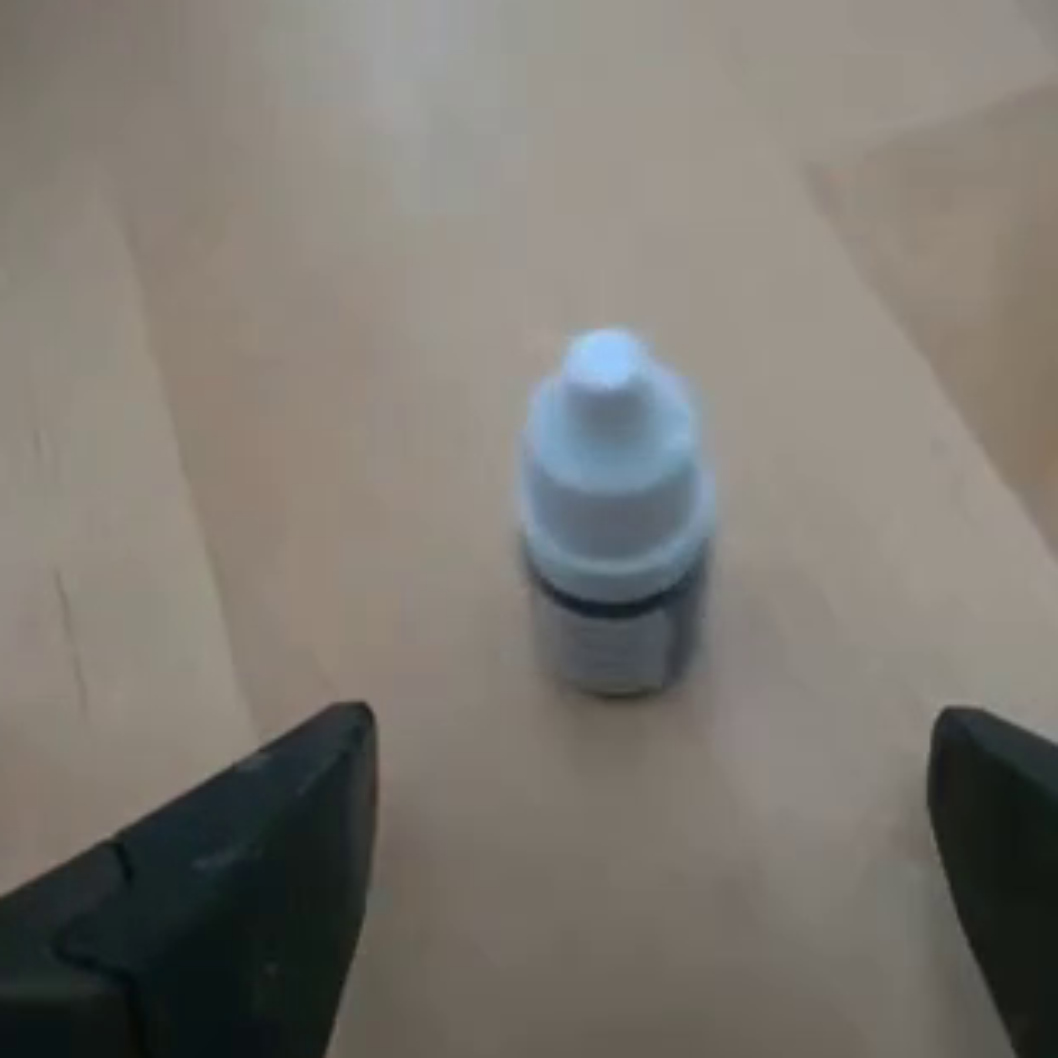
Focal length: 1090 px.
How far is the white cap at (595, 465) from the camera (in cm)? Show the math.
Real size ≈ 1.5 cm
Opposite edges: (525, 465), (703, 465)
Size in pixels = 703 - 525 = 178 px
Distance from the camera = focal length × real size / size in pixels = 1090 × 1.5 / 178 = 9.2 cm
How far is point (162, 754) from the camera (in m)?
0.126
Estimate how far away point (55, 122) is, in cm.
17.9
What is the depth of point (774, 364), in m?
0.144
